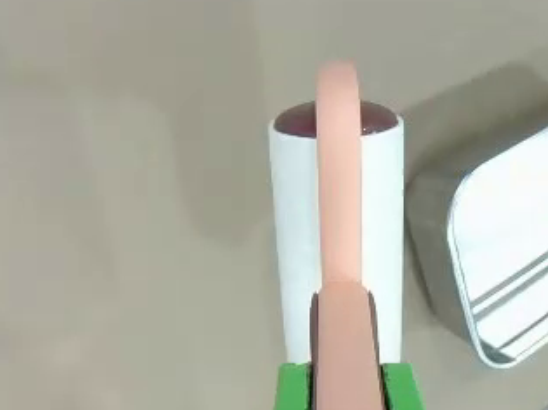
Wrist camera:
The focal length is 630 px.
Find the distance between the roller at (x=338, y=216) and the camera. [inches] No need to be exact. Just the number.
6
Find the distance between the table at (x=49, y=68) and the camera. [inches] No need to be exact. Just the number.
11
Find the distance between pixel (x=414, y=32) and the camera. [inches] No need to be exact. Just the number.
13
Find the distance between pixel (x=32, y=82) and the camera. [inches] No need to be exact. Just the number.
11
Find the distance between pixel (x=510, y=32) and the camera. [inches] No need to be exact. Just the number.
14
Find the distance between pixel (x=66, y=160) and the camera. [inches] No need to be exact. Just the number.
11
